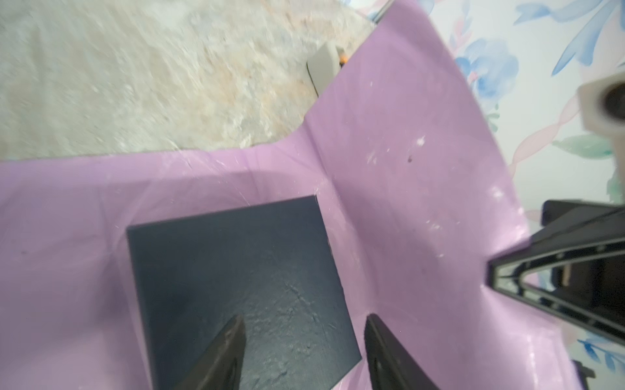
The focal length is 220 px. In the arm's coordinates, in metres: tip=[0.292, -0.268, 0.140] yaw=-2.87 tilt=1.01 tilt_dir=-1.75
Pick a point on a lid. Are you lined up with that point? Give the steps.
Lid: pixel (237, 276)
Where the gripper would land if it went straight down: (255, 318)
Offset right in the image ≈ -0.014 m
Offset up in the image ≈ 0.023 m
Image right, in the arm's axes = (cos(yaw), sin(yaw)) = (cos(-2.87), sin(-2.87)) = (-0.963, -0.268)
Image up, in the arm's axes = (-sin(yaw), cos(yaw)) = (0.268, -0.963)
Move = offset right × image right + offset up × image up = -0.014 × (-0.963, -0.268) + 0.023 × (0.268, -0.963) = (0.020, -0.018) m
New position = tip + move = (0.292, -0.268) + (0.020, -0.018) = (0.312, -0.286) m
Length of the move = √(0.020² + (-0.018)²) = 0.027 m
Lined up (within 0.02 m)? 0.027 ≥ 0.02, so no
